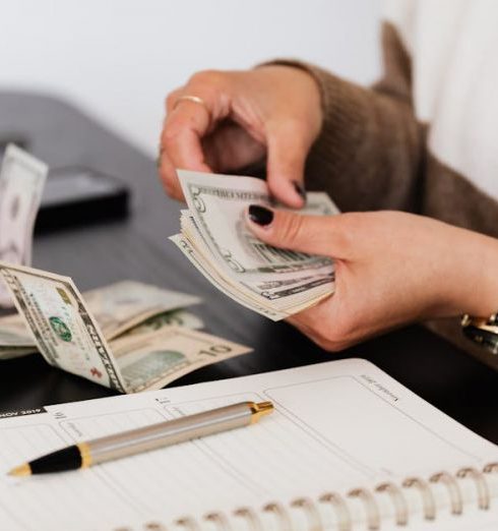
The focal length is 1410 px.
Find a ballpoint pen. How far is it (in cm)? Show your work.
Pixel: (146, 438)
Edge pixels: (8, 473), (272, 406)
Span in pixels = sqrt((272 - 8)^2 + (473 - 406)^2) = 272 px
True span ≈ 13.2 cm
Distance = focal length * true span / span in pixels = 1410 * 13.2 / 272 = 68.4 cm
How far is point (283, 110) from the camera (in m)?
0.92
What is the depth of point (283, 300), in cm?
76.4
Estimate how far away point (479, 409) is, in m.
0.76
